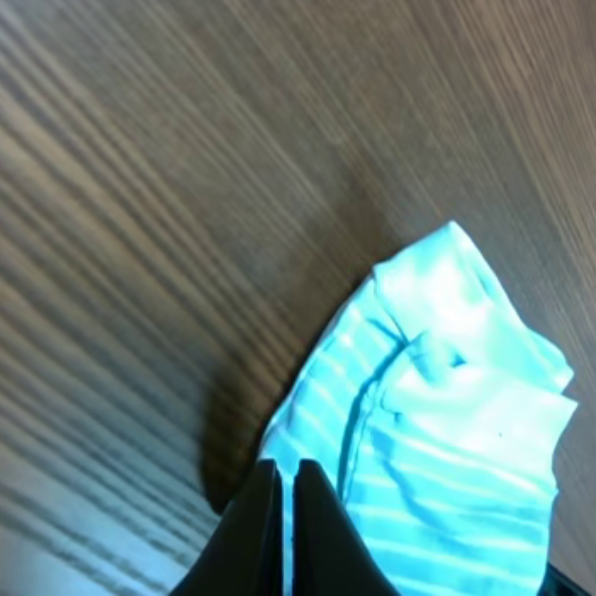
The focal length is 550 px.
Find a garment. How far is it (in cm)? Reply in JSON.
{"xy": [425, 410], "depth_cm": 19.6}
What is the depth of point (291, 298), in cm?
20.3
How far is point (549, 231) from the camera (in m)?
0.252
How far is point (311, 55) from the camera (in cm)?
17.8
